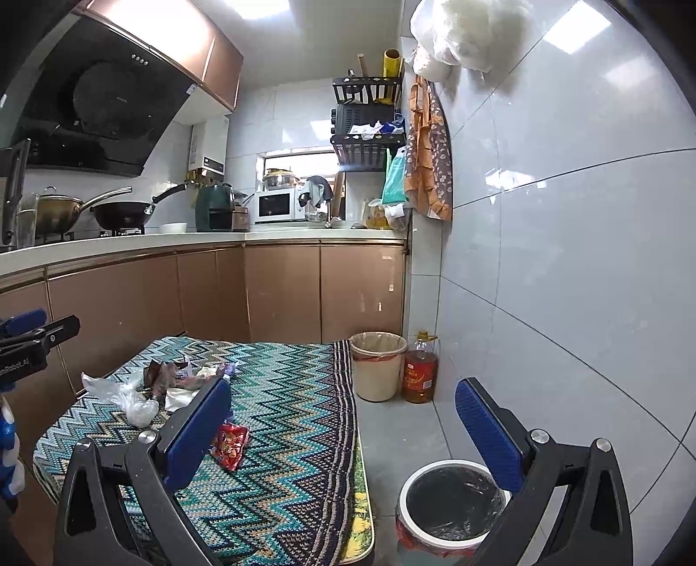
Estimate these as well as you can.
viewer distance to the point at [399, 431]: 1.02 m.
the point at [365, 111] range from camera: 1.29 m.
true distance the point at [426, 318] to the point at [155, 456]: 1.30 m.
further back: the point at [408, 282] or the point at [283, 399]: The point at [408, 282].
the point at [155, 456] depth value: 0.06 m.
the point at [426, 318] observed depth: 1.27 m.
